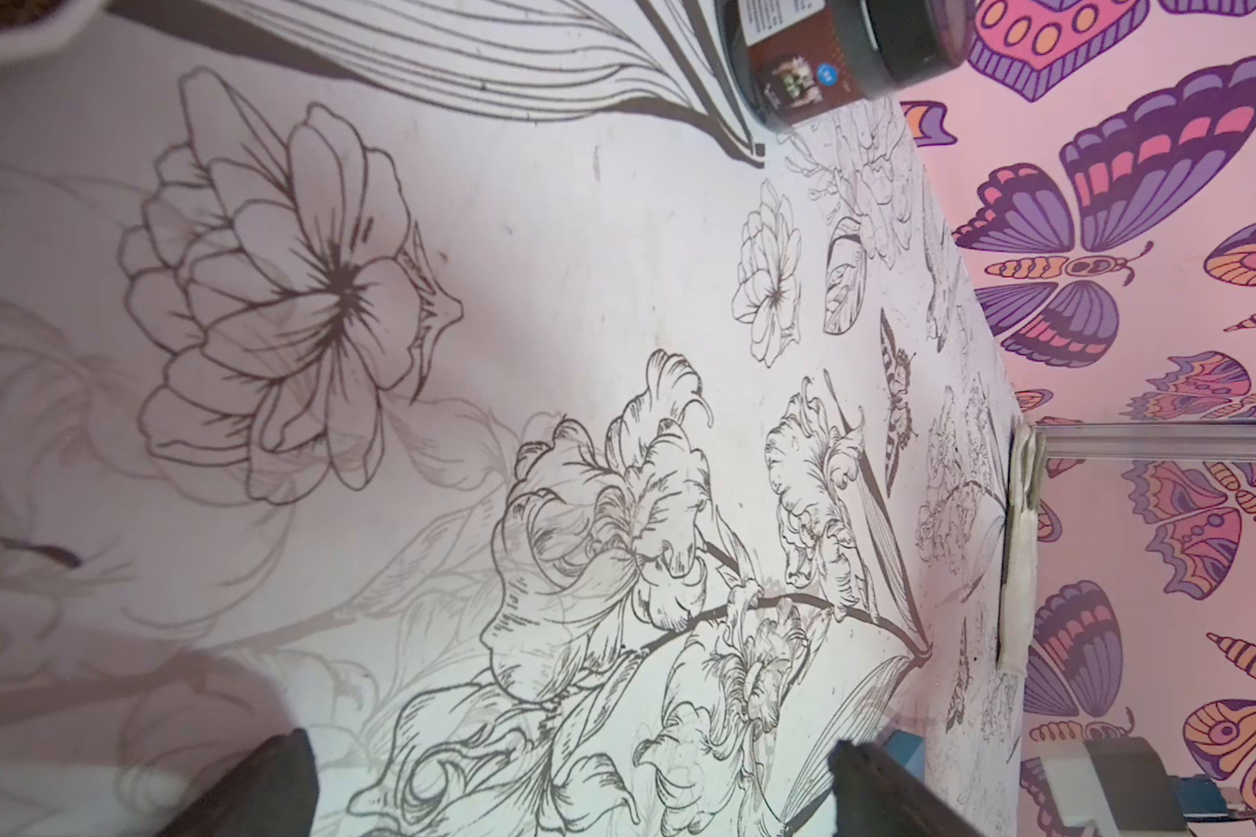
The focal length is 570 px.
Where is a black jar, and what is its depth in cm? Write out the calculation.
Position in the image: (841, 27)
Endpoints: (724, 41), (970, 41)
Size in the image = 970 − 724 = 246 px
True size ≈ 7.4 cm
Distance from the camera = focal length × true size / size in the image = 570 × 7.4 / 246 = 17.1 cm
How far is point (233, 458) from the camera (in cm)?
8.8
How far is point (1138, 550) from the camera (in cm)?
71.9
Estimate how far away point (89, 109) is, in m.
0.075
